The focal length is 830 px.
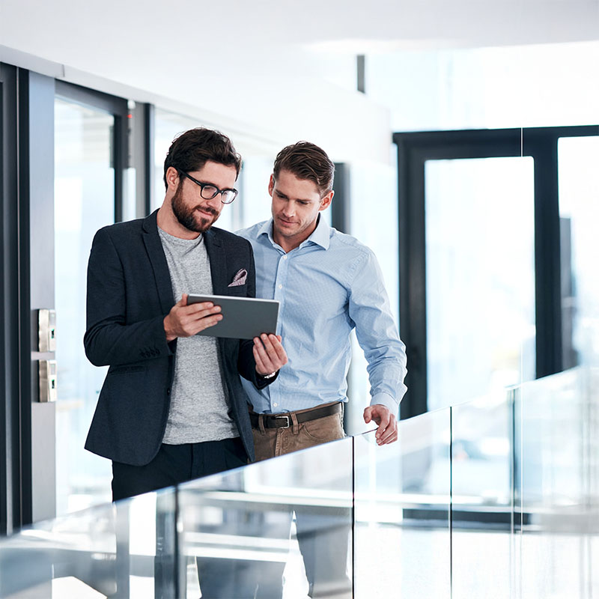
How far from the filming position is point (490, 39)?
3.88 metres

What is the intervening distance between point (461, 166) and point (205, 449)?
13.5ft

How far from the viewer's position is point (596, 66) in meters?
4.09

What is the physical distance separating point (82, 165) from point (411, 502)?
2.21 metres

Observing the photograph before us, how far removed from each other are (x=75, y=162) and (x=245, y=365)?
193cm

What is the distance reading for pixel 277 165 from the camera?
7.97 feet

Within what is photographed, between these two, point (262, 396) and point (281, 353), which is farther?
point (262, 396)

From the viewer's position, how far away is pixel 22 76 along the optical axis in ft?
10.5

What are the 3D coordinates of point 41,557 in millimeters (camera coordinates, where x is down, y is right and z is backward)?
(410, -410, -1321)

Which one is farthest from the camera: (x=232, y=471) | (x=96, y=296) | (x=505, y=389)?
(x=505, y=389)

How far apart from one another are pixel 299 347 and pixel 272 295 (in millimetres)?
176

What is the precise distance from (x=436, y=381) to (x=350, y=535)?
375 cm

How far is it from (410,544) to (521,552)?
847mm

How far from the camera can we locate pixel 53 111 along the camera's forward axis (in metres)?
3.36

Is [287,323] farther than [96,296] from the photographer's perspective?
Yes

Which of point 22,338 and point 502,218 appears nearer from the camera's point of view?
point 22,338

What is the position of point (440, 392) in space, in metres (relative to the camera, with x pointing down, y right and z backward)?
(0.65, 0.98, -5.76)

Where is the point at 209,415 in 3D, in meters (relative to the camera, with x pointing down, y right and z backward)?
(0.28, -0.22, -2.02)

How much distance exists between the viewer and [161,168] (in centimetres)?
430

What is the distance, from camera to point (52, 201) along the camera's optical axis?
11.0ft

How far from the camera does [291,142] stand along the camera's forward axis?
4.69m

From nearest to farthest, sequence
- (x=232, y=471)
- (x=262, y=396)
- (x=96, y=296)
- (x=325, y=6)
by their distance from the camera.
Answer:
(x=232, y=471) → (x=96, y=296) → (x=262, y=396) → (x=325, y=6)

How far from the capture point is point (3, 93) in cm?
317
